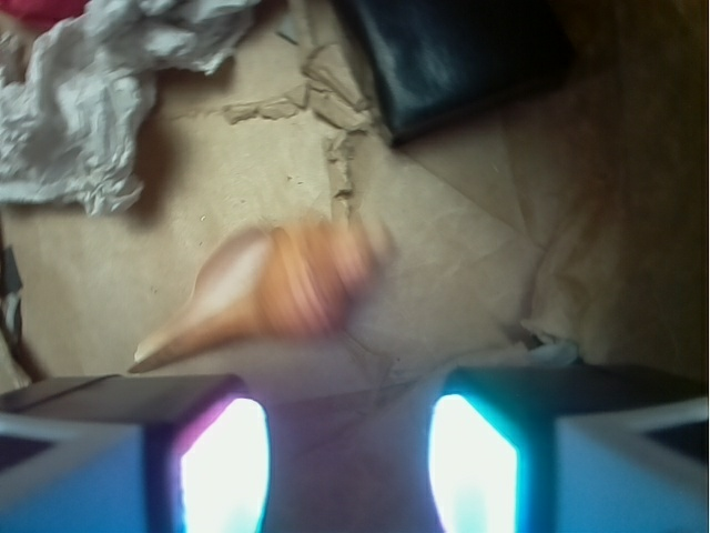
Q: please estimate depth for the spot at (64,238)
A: Roughly 11.4 centimetres.
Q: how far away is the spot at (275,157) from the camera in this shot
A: It's 11.9 centimetres away.
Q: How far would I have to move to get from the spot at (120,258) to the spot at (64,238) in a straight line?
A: 1.9 centimetres or so.
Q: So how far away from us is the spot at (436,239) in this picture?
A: Close to 12.3 centimetres.
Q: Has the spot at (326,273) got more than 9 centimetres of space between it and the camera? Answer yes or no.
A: Yes.
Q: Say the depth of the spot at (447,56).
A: 9.1 centimetres or so.
